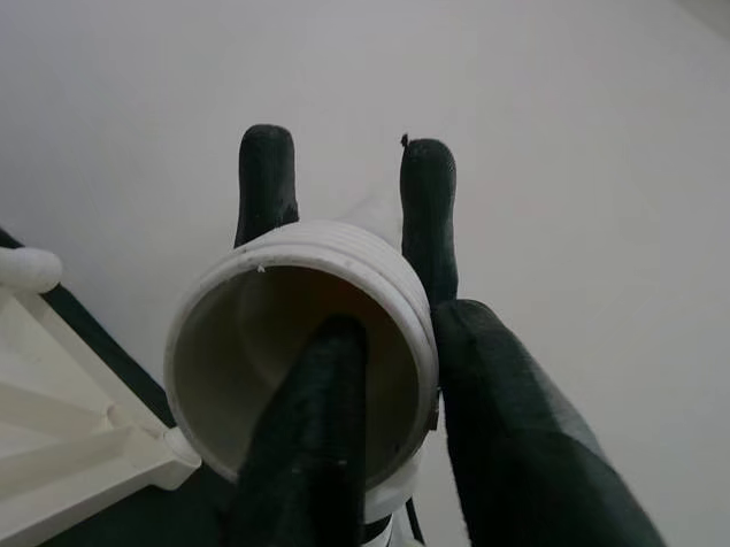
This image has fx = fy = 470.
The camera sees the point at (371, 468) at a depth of 9 cm.
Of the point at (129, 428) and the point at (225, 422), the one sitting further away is the point at (129, 428).
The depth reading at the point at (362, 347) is 8 cm.
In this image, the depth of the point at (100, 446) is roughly 43 cm.
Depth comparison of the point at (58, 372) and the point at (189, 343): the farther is the point at (58, 372).
